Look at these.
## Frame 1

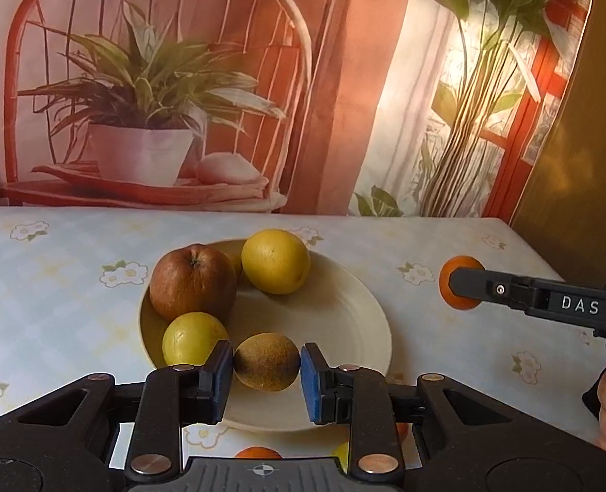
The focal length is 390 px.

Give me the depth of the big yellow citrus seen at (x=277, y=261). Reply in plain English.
The depth of the big yellow citrus seen at (x=277, y=261) is 0.311 m.

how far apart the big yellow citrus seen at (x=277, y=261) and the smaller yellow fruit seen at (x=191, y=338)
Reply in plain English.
The big yellow citrus seen at (x=277, y=261) and the smaller yellow fruit seen at (x=191, y=338) are 0.104 m apart.

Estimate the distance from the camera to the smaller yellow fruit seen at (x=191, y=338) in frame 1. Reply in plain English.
The smaller yellow fruit seen at (x=191, y=338) in frame 1 is at a depth of 0.231 m.

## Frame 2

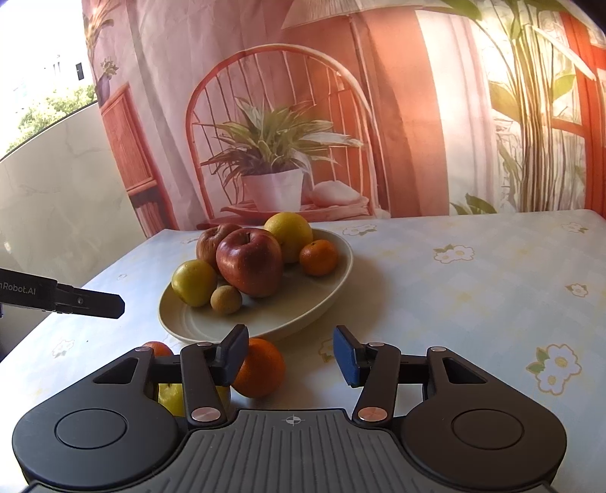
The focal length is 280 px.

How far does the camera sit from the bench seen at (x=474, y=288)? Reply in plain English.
The distance from the camera to the bench seen at (x=474, y=288) is 0.202 m.

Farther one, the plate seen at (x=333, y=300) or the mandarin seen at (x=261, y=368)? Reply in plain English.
Ranking the plate seen at (x=333, y=300) and the mandarin seen at (x=261, y=368) by depth, the farther comes out as the plate.

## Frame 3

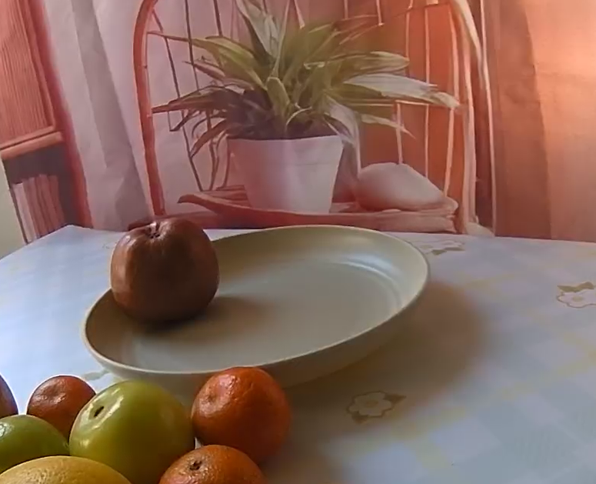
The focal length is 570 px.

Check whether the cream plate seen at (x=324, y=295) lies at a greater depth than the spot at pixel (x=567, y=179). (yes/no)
No.

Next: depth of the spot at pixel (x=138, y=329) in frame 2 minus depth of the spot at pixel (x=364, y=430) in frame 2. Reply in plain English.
The distance from the camera to the spot at pixel (x=138, y=329) in frame 2 exceeds that to the spot at pixel (x=364, y=430) in frame 2 by 0.226 m.

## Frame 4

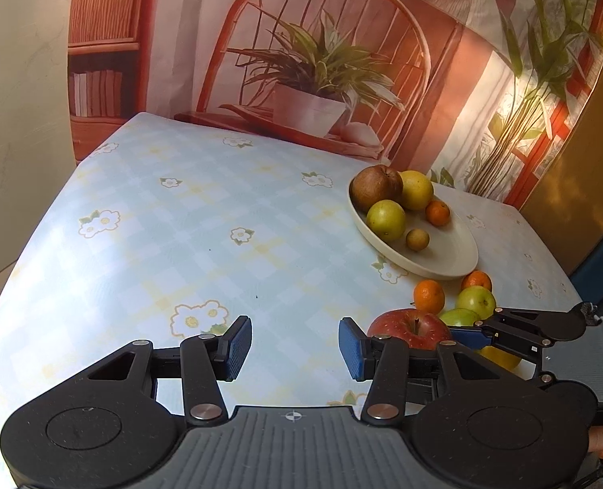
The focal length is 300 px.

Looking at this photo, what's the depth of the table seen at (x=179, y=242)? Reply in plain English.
The distance from the camera to the table seen at (x=179, y=242) comes out to 0.260 m.

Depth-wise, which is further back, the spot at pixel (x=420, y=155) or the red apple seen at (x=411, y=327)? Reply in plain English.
In this photo, of the spot at pixel (x=420, y=155) and the red apple seen at (x=411, y=327), the more distant one is the spot at pixel (x=420, y=155).

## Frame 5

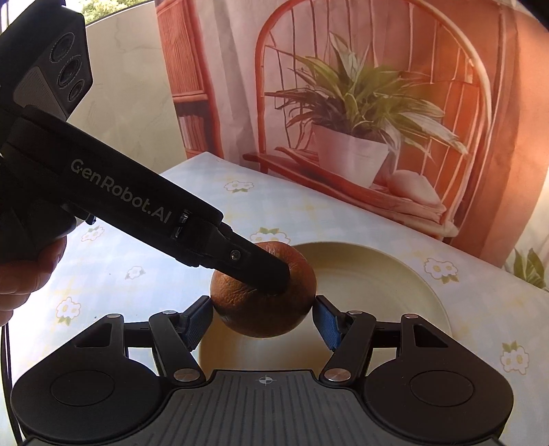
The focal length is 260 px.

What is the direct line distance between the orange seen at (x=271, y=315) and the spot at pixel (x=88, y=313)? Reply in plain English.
A string stretched from the orange seen at (x=271, y=315) to the spot at pixel (x=88, y=313) would measure 0.232 m.

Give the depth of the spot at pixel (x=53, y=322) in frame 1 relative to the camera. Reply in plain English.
Measured from the camera, the spot at pixel (x=53, y=322) in frame 1 is 0.258 m away.

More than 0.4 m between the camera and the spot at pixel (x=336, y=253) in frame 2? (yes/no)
No.

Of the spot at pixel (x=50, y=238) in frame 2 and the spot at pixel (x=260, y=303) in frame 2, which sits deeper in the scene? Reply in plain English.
Ranking the spot at pixel (x=50, y=238) in frame 2 and the spot at pixel (x=260, y=303) in frame 2 by depth, the farther comes out as the spot at pixel (x=50, y=238) in frame 2.

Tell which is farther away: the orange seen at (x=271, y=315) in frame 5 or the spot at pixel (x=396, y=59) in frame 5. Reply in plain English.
Of the pair the orange seen at (x=271, y=315) in frame 5 and the spot at pixel (x=396, y=59) in frame 5, the one farther out is the spot at pixel (x=396, y=59) in frame 5.

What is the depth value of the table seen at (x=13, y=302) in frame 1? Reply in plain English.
The distance between the lens and the table seen at (x=13, y=302) in frame 1 is 0.257 m.

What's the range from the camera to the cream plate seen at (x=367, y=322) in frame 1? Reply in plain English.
As far as I can tell, the cream plate seen at (x=367, y=322) in frame 1 is 0.317 m from the camera.

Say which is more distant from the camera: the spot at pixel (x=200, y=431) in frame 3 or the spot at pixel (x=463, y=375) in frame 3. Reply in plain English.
Depth comparison of the spot at pixel (x=200, y=431) in frame 3 and the spot at pixel (x=463, y=375) in frame 3: the farther is the spot at pixel (x=463, y=375) in frame 3.

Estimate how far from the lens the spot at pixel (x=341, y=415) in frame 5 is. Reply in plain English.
From the lens, the spot at pixel (x=341, y=415) in frame 5 is about 0.043 m away.

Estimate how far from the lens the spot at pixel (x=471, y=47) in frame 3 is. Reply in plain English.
From where the picture was taken, the spot at pixel (x=471, y=47) in frame 3 is about 0.489 m away.

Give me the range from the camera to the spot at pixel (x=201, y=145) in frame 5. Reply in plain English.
Seen from the camera, the spot at pixel (x=201, y=145) in frame 5 lies at a depth of 0.635 m.

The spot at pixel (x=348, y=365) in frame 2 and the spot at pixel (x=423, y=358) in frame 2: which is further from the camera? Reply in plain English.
Looking at the spot at pixel (x=348, y=365) in frame 2 and the spot at pixel (x=423, y=358) in frame 2, the one further back is the spot at pixel (x=348, y=365) in frame 2.

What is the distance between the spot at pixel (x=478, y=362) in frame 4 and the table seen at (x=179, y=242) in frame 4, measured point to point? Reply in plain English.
The distance of the spot at pixel (x=478, y=362) in frame 4 from the table seen at (x=179, y=242) in frame 4 is about 0.251 m.

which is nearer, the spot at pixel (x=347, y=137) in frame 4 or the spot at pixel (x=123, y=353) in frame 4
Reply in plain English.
Measured from the camera, the closer of the spot at pixel (x=347, y=137) in frame 4 and the spot at pixel (x=123, y=353) in frame 4 is the spot at pixel (x=123, y=353) in frame 4.

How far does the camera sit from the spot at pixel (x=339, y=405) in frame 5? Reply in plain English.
The depth of the spot at pixel (x=339, y=405) in frame 5 is 0.047 m.

